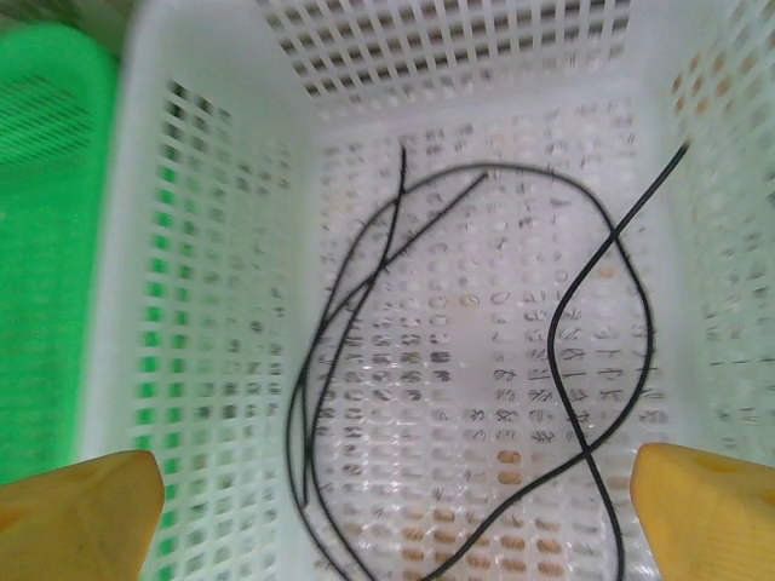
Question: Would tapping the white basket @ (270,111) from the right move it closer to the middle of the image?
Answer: No

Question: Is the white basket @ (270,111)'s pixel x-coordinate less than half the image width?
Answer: Yes

